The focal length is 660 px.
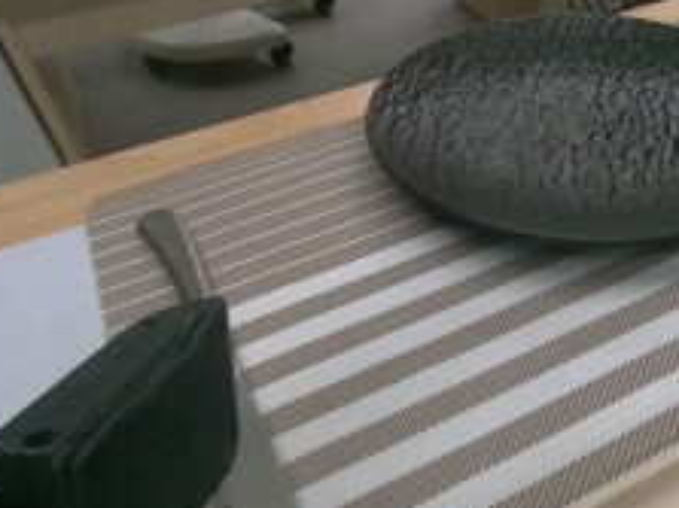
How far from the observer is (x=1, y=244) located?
0.37 m

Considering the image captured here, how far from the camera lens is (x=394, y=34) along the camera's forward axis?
6.221 feet

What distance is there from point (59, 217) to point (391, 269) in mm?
198

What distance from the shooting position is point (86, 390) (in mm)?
73

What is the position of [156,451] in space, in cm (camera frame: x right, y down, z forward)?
(-2.0, 2.2, 7.6)

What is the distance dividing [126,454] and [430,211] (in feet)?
0.78

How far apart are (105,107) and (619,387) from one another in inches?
68.98

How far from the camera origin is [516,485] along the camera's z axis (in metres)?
0.19

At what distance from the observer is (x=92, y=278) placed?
301 mm

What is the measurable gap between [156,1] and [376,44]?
71.8cm

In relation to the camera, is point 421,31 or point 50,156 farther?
point 421,31

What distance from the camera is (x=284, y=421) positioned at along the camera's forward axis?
0.740ft

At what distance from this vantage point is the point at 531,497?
0.19 m

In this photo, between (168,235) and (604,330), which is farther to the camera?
(168,235)

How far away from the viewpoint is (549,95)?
0.34 metres

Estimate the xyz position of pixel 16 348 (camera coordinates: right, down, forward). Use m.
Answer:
(-0.121, 0.037, 0.275)

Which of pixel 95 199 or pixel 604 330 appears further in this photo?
pixel 95 199

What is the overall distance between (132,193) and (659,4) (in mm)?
403

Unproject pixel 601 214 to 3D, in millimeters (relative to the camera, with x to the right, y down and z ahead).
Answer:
(105, -16, 254)

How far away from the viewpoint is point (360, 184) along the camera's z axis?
32.2 cm

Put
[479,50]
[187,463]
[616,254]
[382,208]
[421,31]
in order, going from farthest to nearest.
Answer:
[421,31]
[479,50]
[382,208]
[616,254]
[187,463]

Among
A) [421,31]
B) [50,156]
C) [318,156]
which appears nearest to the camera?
[318,156]

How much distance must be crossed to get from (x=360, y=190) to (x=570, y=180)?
0.323 ft
